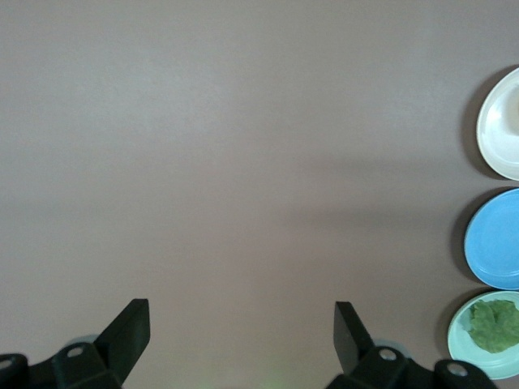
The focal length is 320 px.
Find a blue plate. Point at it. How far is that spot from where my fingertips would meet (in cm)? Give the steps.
Where the fingertips would meet: pixel (242, 316), depth ≈ 16.4 cm
Blue plate: pixel (492, 231), depth ≈ 57.9 cm
Forward = object depth − fingertip depth = 57.9 − 16.4 = 41.5 cm
Right of the fingertips ≈ 43.9 cm
Down from the fingertips ≈ 0.0 cm
Straight-line distance = √(forward² + right² + down²) = √(41.5² + 43.9² + 0.0²) = 60.4 cm
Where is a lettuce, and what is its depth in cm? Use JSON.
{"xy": [495, 319], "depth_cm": 60.9}
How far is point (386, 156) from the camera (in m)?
0.56
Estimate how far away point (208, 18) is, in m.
0.51
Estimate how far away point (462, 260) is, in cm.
60.2
